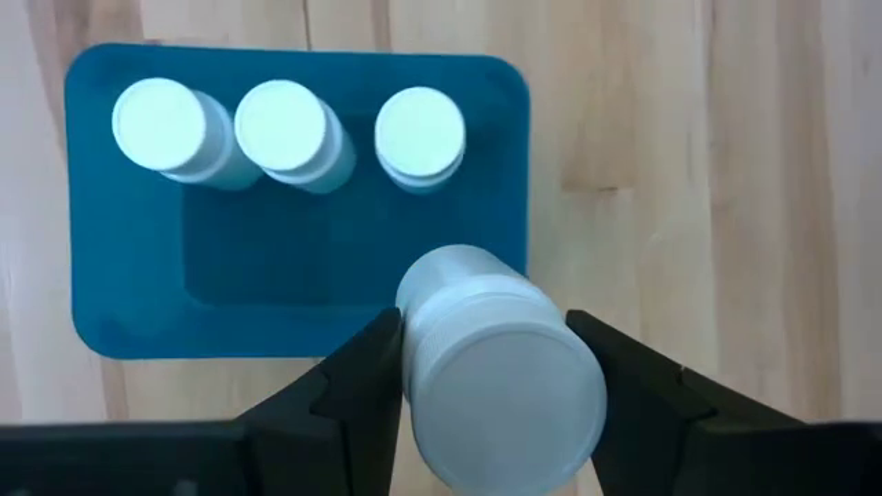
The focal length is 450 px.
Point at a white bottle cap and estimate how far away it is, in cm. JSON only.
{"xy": [421, 123], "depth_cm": 17.5}
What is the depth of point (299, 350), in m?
0.184
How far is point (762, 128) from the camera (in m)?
0.260
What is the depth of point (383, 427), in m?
0.080
